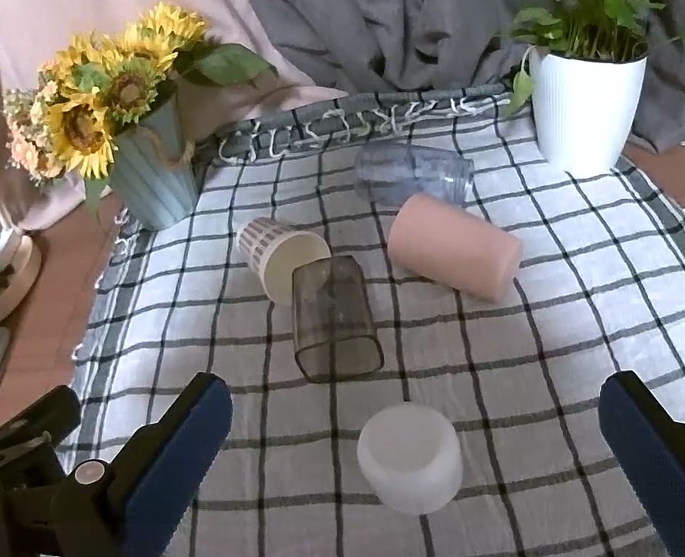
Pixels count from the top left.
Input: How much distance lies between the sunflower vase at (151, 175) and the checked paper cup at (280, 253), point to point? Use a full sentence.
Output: Between the sunflower vase at (151, 175) and the checked paper cup at (280, 253), the distance is 24.7 cm.
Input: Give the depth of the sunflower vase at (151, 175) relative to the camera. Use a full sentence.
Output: The camera sees the sunflower vase at (151, 175) at a depth of 52.8 cm.
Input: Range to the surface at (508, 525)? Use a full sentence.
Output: The surface at (508, 525) sits 26.3 cm from the camera.
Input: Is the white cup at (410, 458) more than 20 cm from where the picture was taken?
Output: Yes.
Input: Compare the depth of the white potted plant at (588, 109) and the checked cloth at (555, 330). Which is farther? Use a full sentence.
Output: Comparing the white potted plant at (588, 109) with the checked cloth at (555, 330), the object at greater depth is the white potted plant.
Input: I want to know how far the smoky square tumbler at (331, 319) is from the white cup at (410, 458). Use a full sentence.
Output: From the smoky square tumbler at (331, 319) to the white cup at (410, 458) it is 13.1 cm.
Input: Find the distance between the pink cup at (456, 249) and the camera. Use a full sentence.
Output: The pink cup at (456, 249) appears at a camera distance of 37.5 cm.
